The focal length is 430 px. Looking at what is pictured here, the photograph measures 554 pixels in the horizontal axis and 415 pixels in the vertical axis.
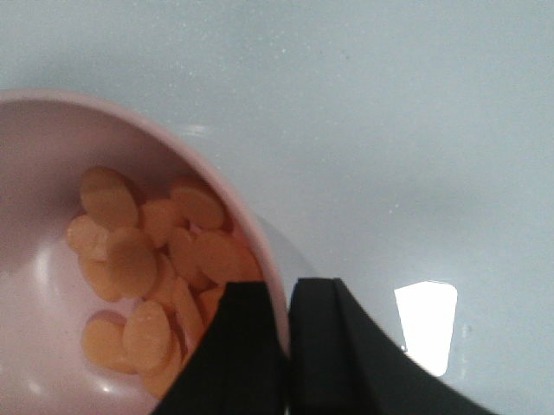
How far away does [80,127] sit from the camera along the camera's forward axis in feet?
0.419

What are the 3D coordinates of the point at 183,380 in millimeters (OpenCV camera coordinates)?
(-16, 32, 75)

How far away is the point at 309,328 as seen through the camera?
0.094 metres

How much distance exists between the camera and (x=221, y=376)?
76 mm

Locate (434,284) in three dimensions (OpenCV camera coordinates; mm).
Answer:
(63, 34, 169)

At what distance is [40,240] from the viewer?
0.522 feet

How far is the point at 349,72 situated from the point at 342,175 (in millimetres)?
40

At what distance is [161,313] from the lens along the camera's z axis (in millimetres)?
159

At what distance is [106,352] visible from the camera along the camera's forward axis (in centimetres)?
16.1

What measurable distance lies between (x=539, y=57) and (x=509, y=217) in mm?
60

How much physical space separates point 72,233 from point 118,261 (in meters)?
0.020

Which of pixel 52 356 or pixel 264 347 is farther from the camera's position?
pixel 52 356

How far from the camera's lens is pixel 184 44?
0.173 metres

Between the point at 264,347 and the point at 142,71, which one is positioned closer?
the point at 264,347

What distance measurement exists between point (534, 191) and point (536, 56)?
0.050 metres

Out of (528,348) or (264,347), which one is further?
(528,348)

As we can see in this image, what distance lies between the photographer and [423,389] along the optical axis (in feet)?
0.226

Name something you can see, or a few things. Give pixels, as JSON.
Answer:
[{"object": "bowl wall", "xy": [268, 258]}]
